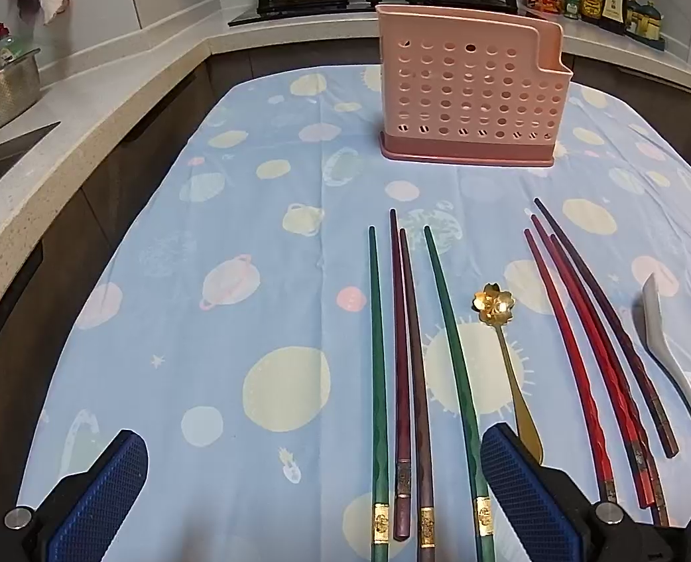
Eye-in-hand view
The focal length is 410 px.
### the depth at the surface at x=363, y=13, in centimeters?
74.3

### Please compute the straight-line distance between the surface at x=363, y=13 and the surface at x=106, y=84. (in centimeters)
53.9

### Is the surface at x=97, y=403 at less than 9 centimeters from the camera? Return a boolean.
false

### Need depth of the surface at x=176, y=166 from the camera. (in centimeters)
40.8

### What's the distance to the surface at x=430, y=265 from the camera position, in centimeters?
28.1

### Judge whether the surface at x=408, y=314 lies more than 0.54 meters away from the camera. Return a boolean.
false

